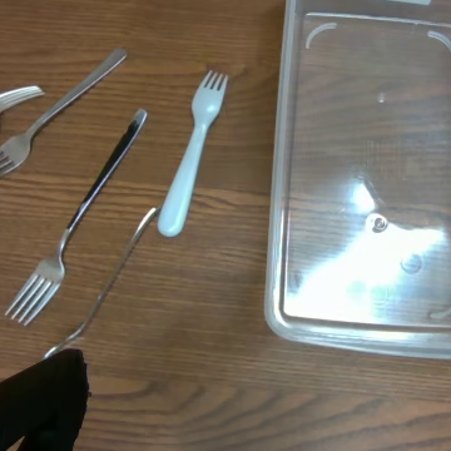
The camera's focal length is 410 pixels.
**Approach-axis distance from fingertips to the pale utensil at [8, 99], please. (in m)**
Around 0.303 m to go.

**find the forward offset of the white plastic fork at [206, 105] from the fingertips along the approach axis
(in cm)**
Close to 30.6 cm.

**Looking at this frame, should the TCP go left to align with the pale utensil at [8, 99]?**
yes

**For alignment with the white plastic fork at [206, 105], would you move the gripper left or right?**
Left!

